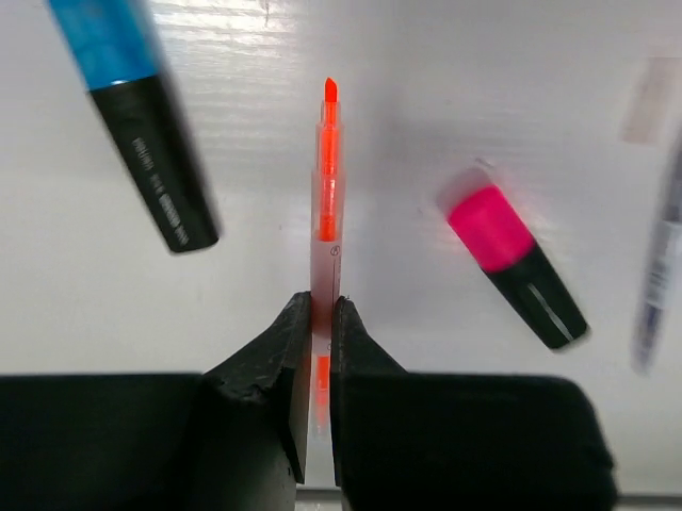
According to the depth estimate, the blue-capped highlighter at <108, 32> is fourteen centimetres from the camera.
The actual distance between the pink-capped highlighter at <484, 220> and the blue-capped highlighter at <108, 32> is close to sixteen centimetres.
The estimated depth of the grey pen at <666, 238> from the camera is twenty centimetres.
